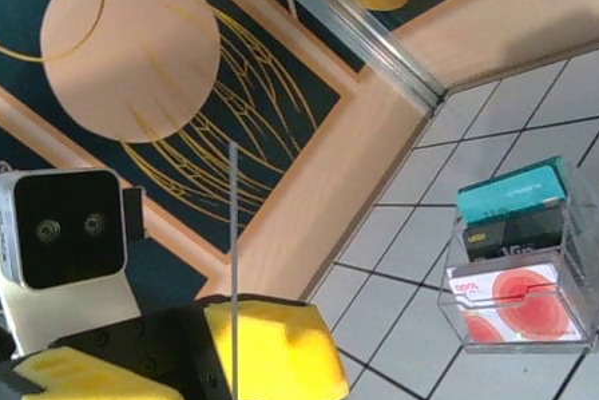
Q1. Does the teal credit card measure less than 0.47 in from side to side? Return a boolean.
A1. False

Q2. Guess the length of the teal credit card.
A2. 3.4 in.

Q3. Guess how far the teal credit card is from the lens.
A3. 14.9 in.

